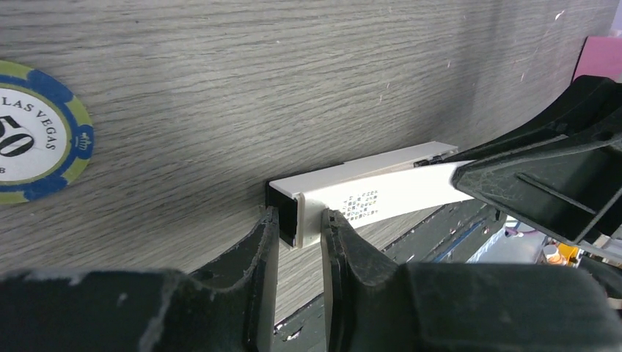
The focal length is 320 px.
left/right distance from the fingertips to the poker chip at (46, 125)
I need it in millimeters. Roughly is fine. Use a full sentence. Measured sideways from the fingers, the position of the poker chip at (46, 125) is 73 millimetres to the left.
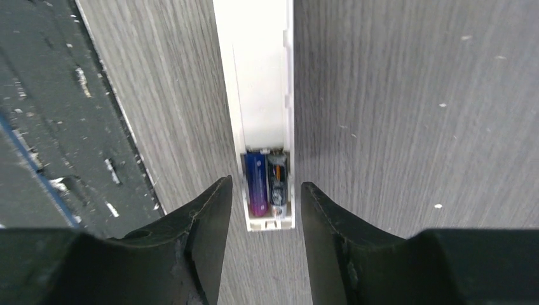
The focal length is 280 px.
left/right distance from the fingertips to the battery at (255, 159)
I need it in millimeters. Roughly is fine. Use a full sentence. Measured sideways from the fingers, the position of the battery at (255, 159) is 5 millimetres to the left.
